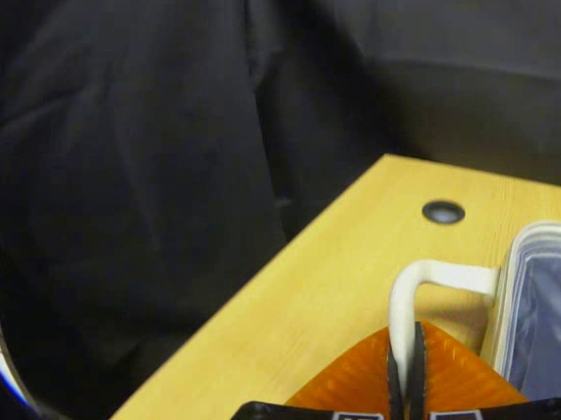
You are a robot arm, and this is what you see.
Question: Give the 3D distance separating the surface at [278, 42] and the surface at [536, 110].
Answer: 17.0 inches

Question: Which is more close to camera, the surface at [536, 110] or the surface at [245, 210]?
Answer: the surface at [536, 110]

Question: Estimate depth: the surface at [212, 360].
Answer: 8.2 inches

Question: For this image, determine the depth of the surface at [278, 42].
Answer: 18.7 inches

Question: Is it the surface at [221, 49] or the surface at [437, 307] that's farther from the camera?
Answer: the surface at [221, 49]

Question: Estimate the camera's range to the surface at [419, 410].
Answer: 2.7 inches

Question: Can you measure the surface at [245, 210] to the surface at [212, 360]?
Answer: 15.9 inches

